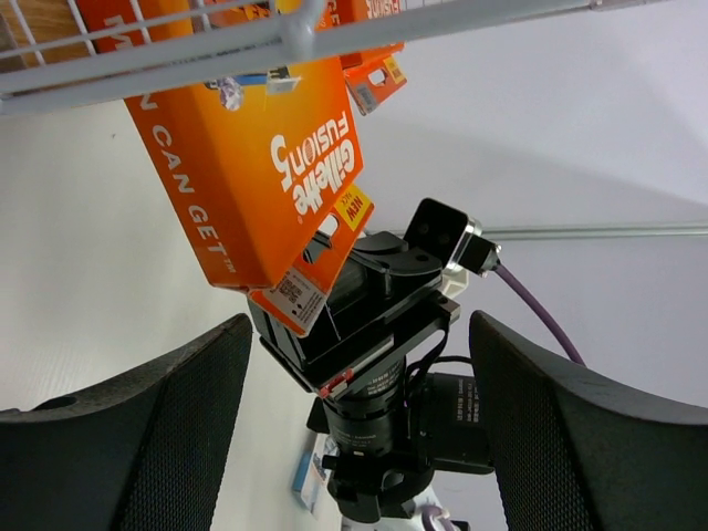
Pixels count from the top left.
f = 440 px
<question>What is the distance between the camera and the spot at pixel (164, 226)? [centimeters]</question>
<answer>46.1 centimeters.</answer>
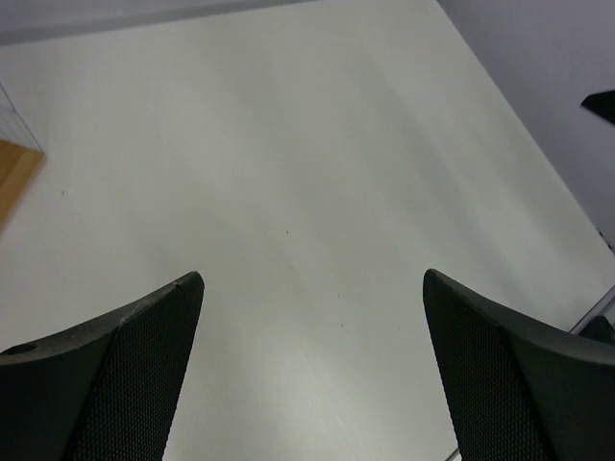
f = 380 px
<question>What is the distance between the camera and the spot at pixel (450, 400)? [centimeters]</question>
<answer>11.9 centimeters.</answer>
